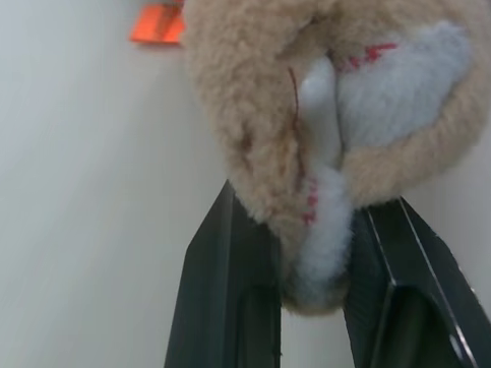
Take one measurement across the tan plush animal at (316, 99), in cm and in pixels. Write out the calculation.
Physical size ≈ 4.7 cm
Edge pixels: (200, 99), (489, 99)
Size in the image = 489 − 200 = 289 px
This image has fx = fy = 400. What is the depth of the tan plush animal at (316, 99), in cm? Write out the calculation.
Distance from the camera = focal length × physical size / size in the image = 400 × 4.7 / 289 = 6.5 cm
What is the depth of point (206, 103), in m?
0.065
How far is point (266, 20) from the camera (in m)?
0.062
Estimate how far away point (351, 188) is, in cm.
6.6
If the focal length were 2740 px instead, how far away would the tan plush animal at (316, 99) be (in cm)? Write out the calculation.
Distance from the camera = focal length × physical size / size in the image = 2740 × 4.7 / 289 = 44.6 cm
